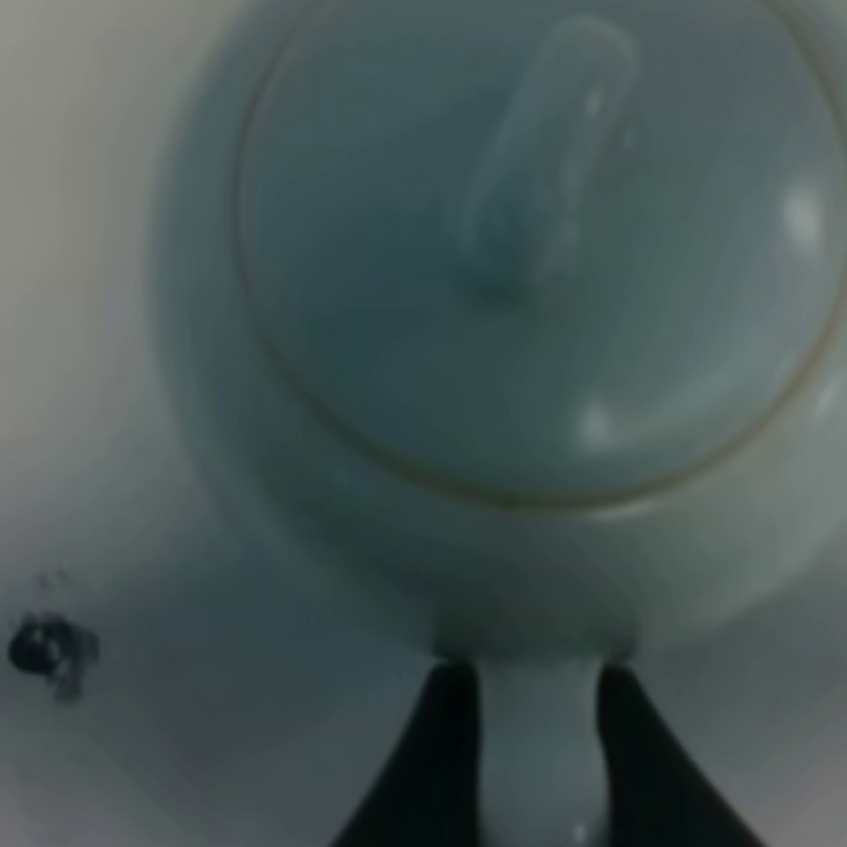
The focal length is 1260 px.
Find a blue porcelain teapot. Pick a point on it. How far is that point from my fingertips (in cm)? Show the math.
Where the fingertips would meet: at (543, 710), depth ≈ 12.4 cm
Blue porcelain teapot: at (540, 250), depth ≈ 16.4 cm
Ahead = object depth − fingertip depth = 16.4 − 12.4 = 4.0 cm
Right of the fingertips ≈ 0.1 cm
Down from the fingertips ≈ -5.0 cm
Straight-line distance = √(ahead² + right² + down²) = √(4.0² + 0.1² + (-5.0)²) = 6.4 cm
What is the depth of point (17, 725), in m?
0.166
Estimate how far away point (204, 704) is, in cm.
16.7
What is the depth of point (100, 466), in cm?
16.7
